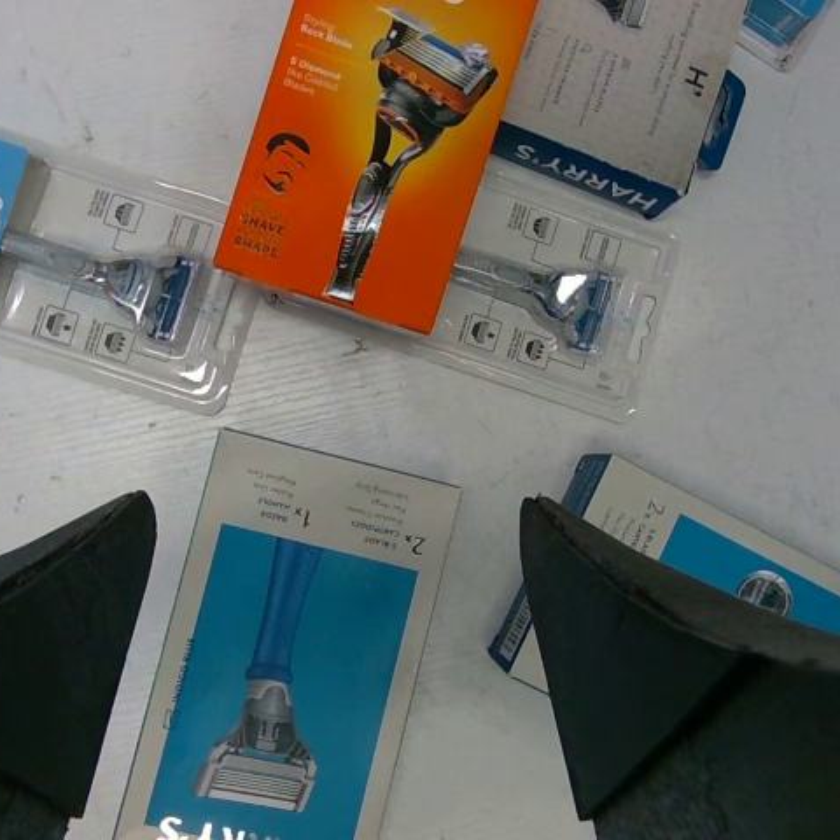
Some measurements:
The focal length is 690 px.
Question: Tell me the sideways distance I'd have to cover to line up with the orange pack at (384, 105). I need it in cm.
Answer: right: 1.1 cm

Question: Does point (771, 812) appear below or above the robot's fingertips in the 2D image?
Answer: below

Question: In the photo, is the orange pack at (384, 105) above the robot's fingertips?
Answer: yes

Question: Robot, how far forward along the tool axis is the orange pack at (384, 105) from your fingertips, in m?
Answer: 0.211 m

